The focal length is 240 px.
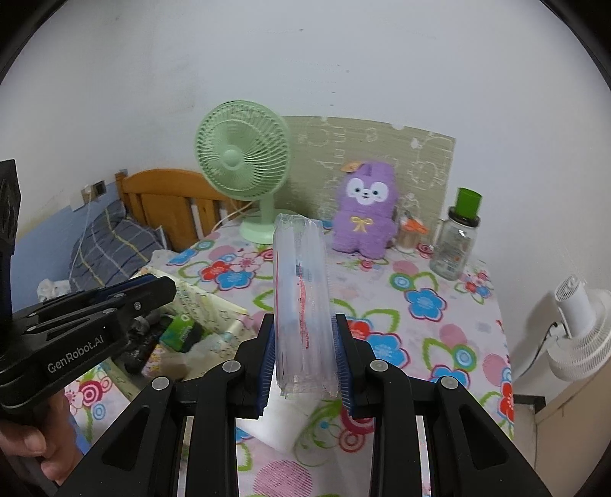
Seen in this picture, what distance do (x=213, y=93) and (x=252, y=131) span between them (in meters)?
0.405

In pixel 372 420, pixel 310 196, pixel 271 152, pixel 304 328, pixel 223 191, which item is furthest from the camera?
pixel 310 196

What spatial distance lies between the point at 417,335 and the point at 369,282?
5.58 inches

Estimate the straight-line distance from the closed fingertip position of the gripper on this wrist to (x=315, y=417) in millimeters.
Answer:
172

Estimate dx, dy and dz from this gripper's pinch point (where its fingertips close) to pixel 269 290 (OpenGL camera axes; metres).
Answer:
(-0.062, -0.014, -0.281)

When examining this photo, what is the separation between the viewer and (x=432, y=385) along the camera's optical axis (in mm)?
69

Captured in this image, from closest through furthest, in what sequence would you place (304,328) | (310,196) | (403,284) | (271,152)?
(304,328) < (271,152) < (403,284) < (310,196)

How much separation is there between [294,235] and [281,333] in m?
0.060

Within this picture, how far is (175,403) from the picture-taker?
61 mm

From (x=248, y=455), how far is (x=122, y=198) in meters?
1.407

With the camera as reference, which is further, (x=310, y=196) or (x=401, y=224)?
(x=310, y=196)

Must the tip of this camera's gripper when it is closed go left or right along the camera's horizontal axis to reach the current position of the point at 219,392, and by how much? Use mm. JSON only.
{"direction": "left", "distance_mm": 28}

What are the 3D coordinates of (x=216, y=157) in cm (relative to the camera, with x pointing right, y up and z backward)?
(-17.1, 20.4, -40.7)

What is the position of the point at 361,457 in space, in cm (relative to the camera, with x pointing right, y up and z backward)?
(6.2, -20.9, -18.2)

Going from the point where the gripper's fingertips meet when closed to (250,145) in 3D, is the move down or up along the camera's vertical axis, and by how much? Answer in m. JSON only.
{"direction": "up", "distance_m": 0.247}

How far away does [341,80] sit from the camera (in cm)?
43.1

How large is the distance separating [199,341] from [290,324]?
20.5 cm

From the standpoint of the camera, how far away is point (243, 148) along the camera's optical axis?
0.386m

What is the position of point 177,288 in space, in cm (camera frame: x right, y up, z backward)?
(-16.6, -3.5, -27.8)

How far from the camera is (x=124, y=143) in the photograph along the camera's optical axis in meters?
0.860

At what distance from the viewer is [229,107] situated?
35.5cm

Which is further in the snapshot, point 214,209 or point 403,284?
point 214,209

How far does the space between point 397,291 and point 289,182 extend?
16.59 inches

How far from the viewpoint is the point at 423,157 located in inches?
17.97

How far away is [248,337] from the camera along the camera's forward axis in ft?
0.784

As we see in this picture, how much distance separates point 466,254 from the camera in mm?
389

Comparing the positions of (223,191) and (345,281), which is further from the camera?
(223,191)
